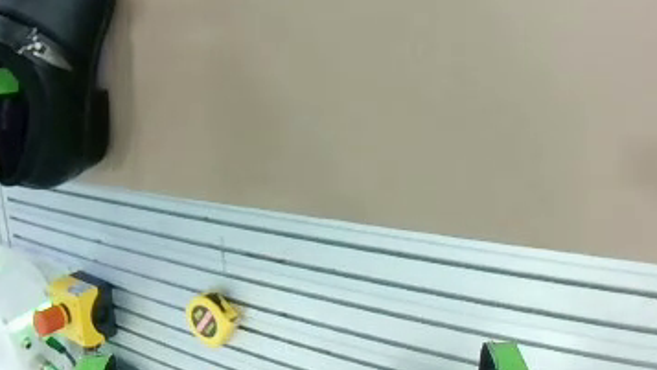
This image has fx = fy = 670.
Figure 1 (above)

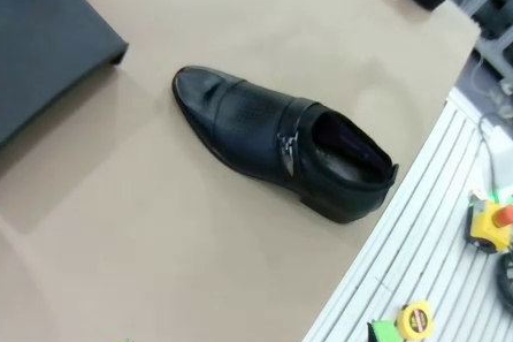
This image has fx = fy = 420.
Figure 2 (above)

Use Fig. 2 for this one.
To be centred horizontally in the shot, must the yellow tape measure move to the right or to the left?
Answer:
left
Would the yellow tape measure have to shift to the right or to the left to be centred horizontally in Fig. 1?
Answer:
right
